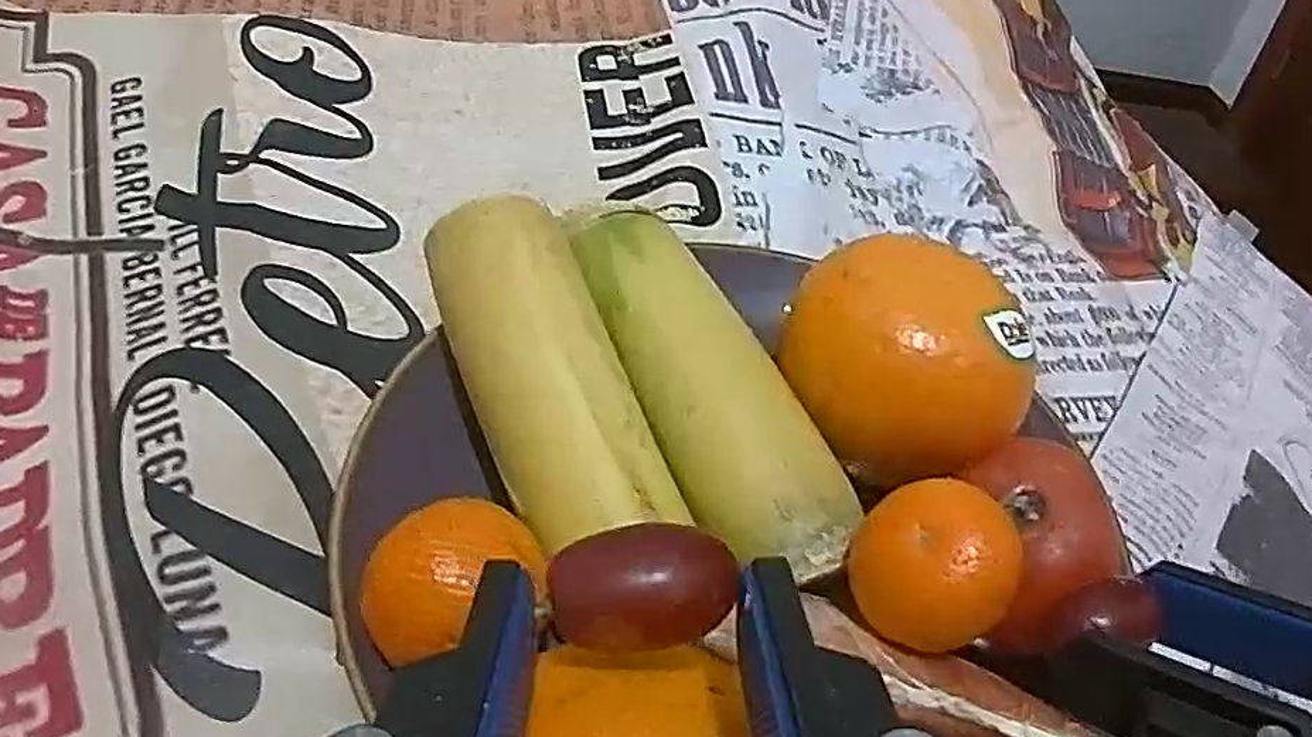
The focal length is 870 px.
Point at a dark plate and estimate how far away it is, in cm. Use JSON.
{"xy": [418, 388], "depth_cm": 20.4}
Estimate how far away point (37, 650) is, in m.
0.15
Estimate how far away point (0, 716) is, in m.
0.14
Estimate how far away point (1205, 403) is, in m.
0.27
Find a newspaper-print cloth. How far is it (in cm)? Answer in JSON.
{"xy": [78, 303], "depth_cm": 22.7}
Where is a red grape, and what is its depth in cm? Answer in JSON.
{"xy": [644, 586], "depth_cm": 11.5}
